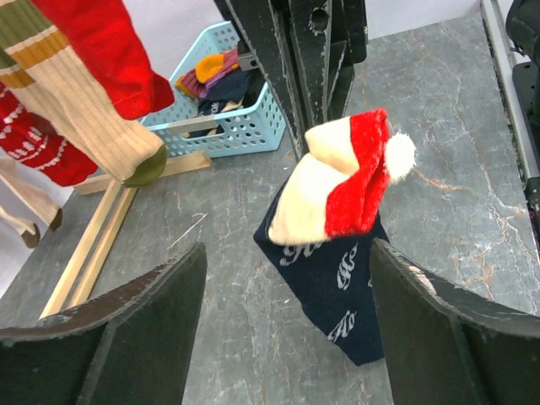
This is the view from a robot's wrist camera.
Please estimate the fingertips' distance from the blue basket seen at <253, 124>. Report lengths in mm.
363mm
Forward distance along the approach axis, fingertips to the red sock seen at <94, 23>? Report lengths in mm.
185mm
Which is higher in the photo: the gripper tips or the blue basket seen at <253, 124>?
The blue basket seen at <253, 124>
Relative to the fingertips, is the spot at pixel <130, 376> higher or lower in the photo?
Lower
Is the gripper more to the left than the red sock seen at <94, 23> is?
No
